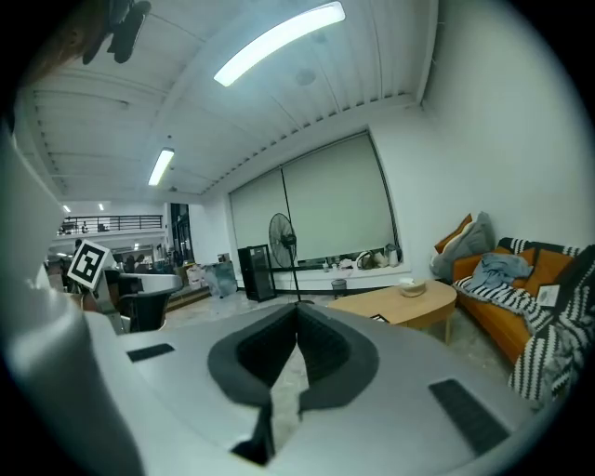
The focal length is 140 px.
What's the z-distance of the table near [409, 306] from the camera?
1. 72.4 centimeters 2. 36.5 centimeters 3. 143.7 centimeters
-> 1
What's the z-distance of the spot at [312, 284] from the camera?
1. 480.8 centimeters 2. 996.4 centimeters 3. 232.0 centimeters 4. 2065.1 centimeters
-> 3
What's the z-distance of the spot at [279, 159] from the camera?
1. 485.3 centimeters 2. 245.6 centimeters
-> 2
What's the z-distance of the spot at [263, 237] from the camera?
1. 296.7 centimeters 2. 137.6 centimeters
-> 1
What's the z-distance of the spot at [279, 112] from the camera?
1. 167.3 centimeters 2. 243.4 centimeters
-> 1
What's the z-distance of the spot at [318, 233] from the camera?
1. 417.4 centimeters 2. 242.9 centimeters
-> 2
